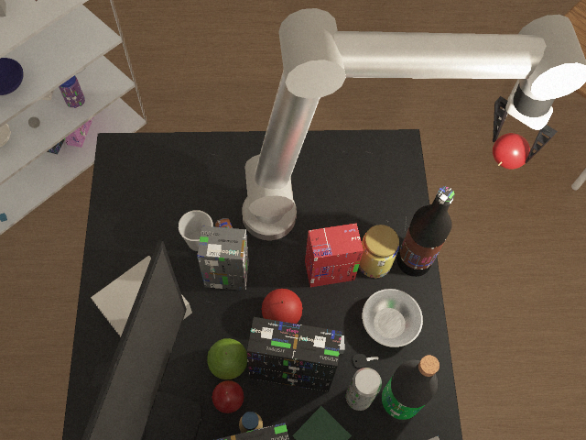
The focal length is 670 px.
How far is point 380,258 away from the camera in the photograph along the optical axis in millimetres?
1358

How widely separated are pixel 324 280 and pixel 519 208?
1414mm

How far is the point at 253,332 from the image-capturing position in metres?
1.181

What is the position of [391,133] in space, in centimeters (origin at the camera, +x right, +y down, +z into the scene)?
(23.7, -20.8, 161.8)

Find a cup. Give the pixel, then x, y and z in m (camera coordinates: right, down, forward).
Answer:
(193, 226), at (-0.217, 0.015, 1.465)

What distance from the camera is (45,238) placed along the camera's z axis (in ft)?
8.060

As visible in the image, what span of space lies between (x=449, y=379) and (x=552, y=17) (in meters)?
0.707

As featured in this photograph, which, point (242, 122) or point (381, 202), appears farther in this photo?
point (242, 122)

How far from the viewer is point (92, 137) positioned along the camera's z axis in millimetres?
2645

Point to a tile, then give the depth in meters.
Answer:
(321,428), 1.302 meters

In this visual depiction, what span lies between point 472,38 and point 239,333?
72.9 cm

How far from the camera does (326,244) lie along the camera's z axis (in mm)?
1309

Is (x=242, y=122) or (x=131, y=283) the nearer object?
(x=131, y=283)

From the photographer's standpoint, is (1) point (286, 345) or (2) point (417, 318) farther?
(2) point (417, 318)

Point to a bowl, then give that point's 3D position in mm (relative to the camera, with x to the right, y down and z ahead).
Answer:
(392, 317), at (208, 204, 1406)

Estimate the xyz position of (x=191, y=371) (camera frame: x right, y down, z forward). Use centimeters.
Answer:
(-20.3, 30.4, 134.7)

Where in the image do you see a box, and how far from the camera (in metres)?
[223,258], 1.279 metres

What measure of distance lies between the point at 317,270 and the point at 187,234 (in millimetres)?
306

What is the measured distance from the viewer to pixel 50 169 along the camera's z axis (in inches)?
101.36

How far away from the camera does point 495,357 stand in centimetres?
230.7

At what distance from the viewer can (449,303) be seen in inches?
94.05
